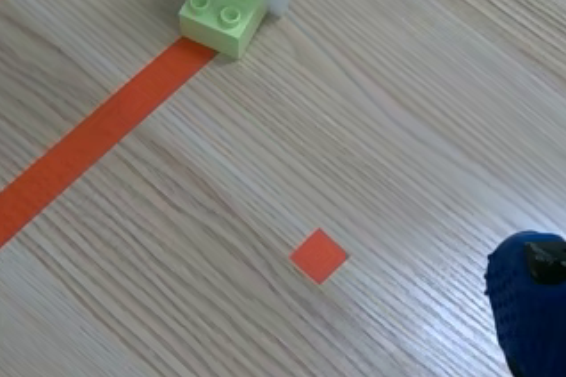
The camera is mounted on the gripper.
1. What's the z-distance of the red square at (319, 255) from the camera in cm? Roughly is fine. Just the number.
32
2. Tell me how wide the red square at (319, 255) is. Measure in cm. Roughly is fine. Just the number.
2
